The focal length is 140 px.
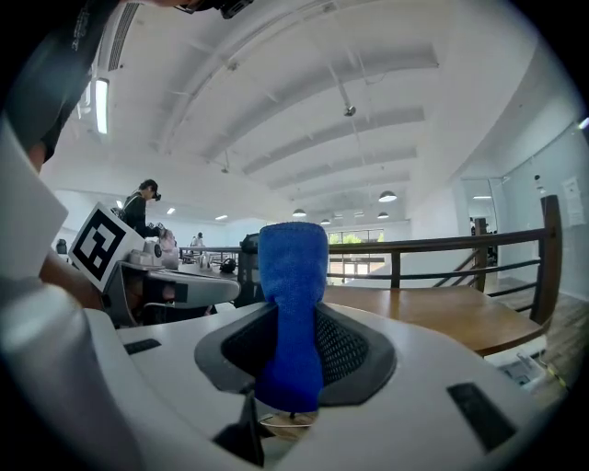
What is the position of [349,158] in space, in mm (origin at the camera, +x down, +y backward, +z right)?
(-2409, -3921, 1676)

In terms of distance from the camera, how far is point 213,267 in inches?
59.06

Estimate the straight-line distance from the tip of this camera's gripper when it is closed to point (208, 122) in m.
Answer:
3.679

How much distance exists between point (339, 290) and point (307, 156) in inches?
160.90

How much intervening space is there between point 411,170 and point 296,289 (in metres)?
5.772

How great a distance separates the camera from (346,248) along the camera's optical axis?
3.056 ft

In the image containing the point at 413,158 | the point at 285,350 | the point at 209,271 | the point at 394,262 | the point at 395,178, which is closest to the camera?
the point at 285,350

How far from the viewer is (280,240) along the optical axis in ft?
0.358

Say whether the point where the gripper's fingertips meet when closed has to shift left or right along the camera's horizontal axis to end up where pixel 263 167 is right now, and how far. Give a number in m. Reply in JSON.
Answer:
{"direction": "left", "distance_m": 1.037}

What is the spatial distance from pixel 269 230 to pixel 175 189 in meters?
6.320

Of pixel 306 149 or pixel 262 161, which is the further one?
pixel 262 161

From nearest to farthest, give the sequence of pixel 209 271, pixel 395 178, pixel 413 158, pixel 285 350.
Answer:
pixel 285 350
pixel 209 271
pixel 413 158
pixel 395 178

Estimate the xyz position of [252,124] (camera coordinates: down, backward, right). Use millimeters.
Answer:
(-2339, -2432, -913)

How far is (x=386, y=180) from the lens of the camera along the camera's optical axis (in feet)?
14.570

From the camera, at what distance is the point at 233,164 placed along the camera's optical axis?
3962 mm

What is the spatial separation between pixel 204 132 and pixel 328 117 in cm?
277.0

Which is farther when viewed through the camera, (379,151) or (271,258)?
(379,151)

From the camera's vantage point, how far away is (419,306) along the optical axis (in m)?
0.446

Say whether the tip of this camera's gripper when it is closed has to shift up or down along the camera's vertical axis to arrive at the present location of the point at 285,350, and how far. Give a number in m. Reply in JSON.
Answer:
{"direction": "down", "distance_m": 0.040}

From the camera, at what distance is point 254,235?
3.686 ft

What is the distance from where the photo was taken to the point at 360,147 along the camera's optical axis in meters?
3.136

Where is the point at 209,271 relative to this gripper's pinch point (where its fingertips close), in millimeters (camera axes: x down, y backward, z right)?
(322, -1168, -878)

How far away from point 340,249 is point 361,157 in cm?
417.8

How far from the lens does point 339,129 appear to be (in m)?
2.829

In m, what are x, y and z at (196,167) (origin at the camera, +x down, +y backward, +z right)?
(-2.049, -3.482, -3.017)

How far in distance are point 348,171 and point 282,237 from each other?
514.1cm

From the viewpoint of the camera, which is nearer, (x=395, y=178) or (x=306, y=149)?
(x=306, y=149)
